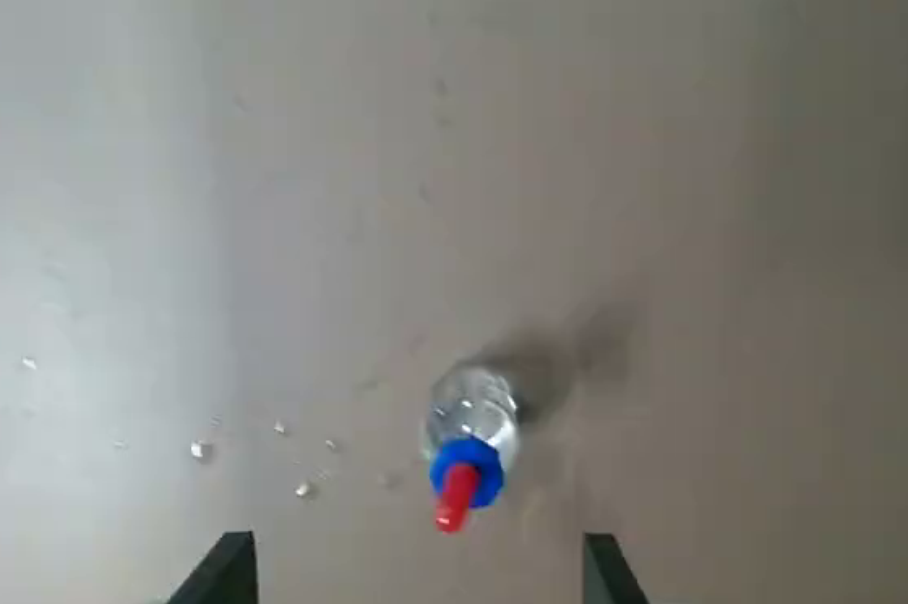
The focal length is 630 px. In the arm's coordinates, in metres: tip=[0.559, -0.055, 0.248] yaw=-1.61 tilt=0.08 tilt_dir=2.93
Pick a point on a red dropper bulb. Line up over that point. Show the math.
Red dropper bulb: at (461, 478)
Where the gripper would land: (450, 337)
Error right in the image ≈ 0.008 m
Error up in the image ≈ -0.043 m
Image right, in the arm's axes = (cos(yaw), sin(yaw)) = (cos(-1.61), sin(-1.61)) = (-0.039, -0.999)
Image up, in the arm's axes = (-sin(yaw), cos(yaw)) = (0.999, -0.039)
Move = error right * image right + error up * image up = 0.008 * (-0.039, -0.999) + (-0.043) * (0.999, -0.039) = (-0.043, -0.006) m
Target = tip + move = (0.559, -0.055) + (-0.043, -0.006) = (0.516, -0.061) m
Distance to move = sqrt((-0.043)^2 + (-0.006)^2) = 0.043 m
Lined up before moving (within 0.02 m)? 0.043 >= 0.02, so no
